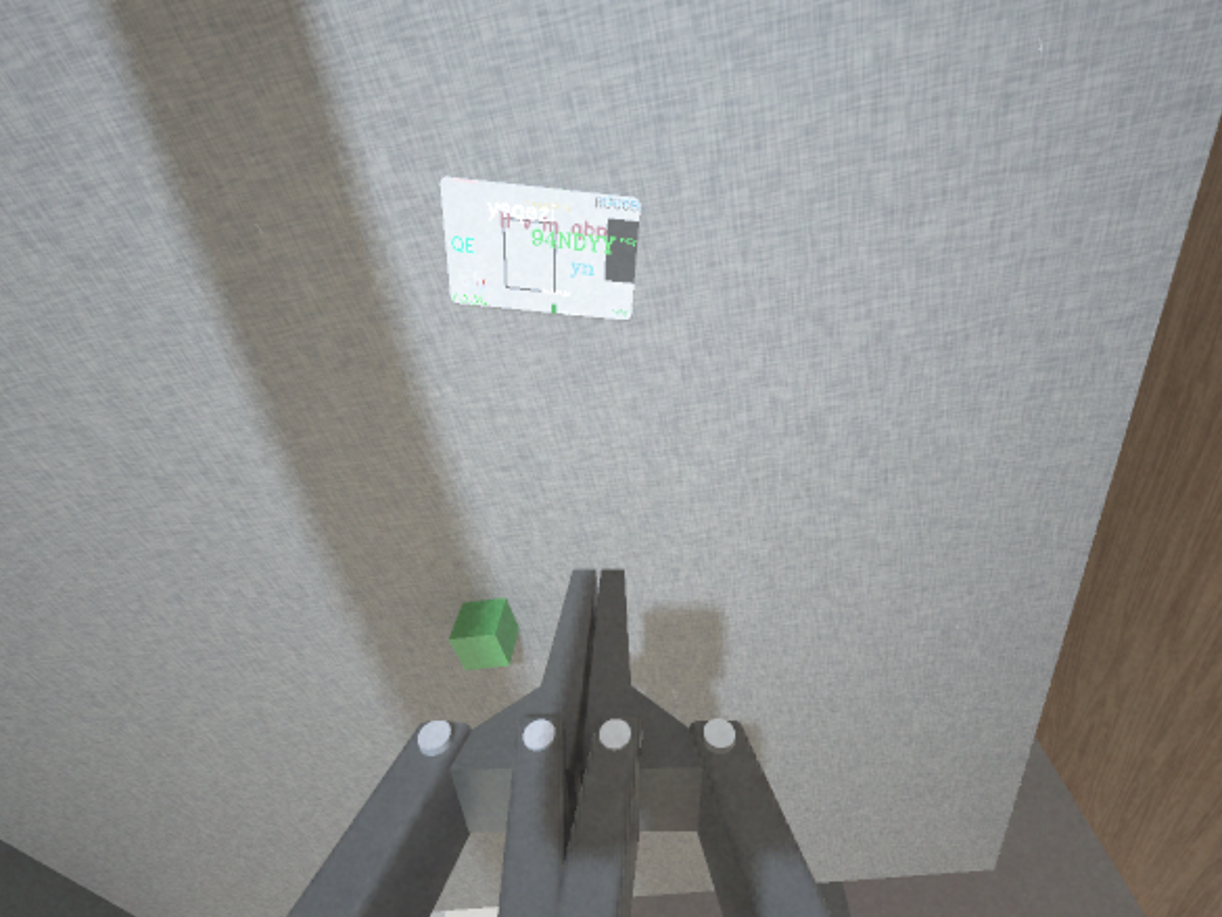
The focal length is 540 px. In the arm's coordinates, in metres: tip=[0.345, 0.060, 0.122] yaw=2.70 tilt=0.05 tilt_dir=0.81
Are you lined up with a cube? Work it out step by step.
Cube: at (485, 633)
Going straight down, the gripper lands at: (630, 329)
Error right in the image ≈ -0.092 m
Error up in the image ≈ -0.187 m
Image right, in the arm's axes = (cos(yaw), sin(yaw)) = (cos(2.70), sin(2.70)) = (-0.904, 0.427)
Image up, in the arm's axes = (-sin(yaw), cos(yaw)) = (-0.427, -0.904)
Move = error right · image right + error up · image up = -0.092 · (-0.904, 0.427) + (-0.187) · (-0.427, -0.904) = (0.163, 0.130) m
Goal = tip + move = (0.345, 0.060) + (0.163, 0.130) = (0.508, 0.190) m
Length of the move = √(0.163² + 0.130²) = 0.208 m
Lined up (within 0.02 m)? 0.208 ≥ 0.02, so no
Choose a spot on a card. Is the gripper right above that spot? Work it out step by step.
Card: at (539, 247)
Going straight down, the gripper lands at: (630, 329)
Error right in the image ≈ -0.040 m
Error up in the image ≈ 0.038 m
Image right, in the arm's axes = (cos(yaw), sin(yaw)) = (cos(2.70), sin(2.70)) = (-0.904, 0.427)
Image up, in the arm's axes = (-sin(yaw), cos(yaw)) = (-0.427, -0.904)
Move = error right · image right + error up · image up = -0.040 · (-0.904, 0.427) + 0.038 · (-0.427, -0.904) = (0.020, -0.051) m
Goal = tip + move = (0.345, 0.060) + (0.020, -0.051) = (0.365, 0.009) m
Length of the move = √(0.020² + (-0.051)²) = 0.055 m
Lined up (within 0.02 m)? 0.055 ≥ 0.02, so no
